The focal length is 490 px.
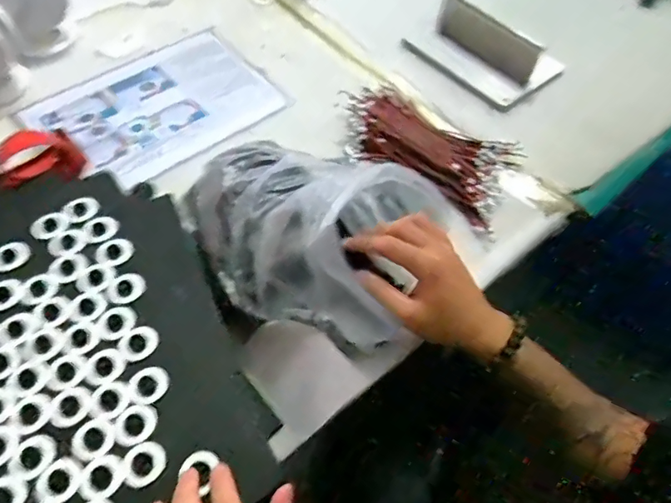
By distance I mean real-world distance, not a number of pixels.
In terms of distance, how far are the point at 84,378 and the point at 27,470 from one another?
0.233ft

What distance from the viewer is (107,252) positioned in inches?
18.07

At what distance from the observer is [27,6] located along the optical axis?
2.399ft

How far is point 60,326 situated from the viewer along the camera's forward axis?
41.4 centimetres

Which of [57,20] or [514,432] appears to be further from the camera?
[57,20]

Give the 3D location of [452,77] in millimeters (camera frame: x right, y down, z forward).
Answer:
(172, -256, 721)

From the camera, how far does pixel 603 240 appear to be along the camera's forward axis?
622 millimetres

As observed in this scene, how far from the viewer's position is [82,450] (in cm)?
36.2

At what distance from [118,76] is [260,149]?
1.106 ft

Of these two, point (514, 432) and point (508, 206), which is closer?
point (514, 432)

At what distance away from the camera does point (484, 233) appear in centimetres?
56.6

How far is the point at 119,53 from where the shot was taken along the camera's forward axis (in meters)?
0.76

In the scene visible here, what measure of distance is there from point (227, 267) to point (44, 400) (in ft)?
0.58

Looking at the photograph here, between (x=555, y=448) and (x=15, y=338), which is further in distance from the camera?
(x=555, y=448)

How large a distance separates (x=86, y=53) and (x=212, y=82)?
0.739 feet

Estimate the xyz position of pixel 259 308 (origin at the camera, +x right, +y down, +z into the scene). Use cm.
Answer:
(-6.8, 5.1, 44.0)

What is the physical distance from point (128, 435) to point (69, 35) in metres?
0.65

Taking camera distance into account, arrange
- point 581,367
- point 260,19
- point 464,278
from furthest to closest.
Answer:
point 260,19, point 581,367, point 464,278

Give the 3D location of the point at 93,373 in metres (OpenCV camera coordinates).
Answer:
(-0.194, 0.098, 0.394)

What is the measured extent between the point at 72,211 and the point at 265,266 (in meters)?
0.21

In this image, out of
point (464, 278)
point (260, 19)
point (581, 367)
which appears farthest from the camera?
point (260, 19)

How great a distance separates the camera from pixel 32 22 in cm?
74.4

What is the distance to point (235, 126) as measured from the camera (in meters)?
0.67
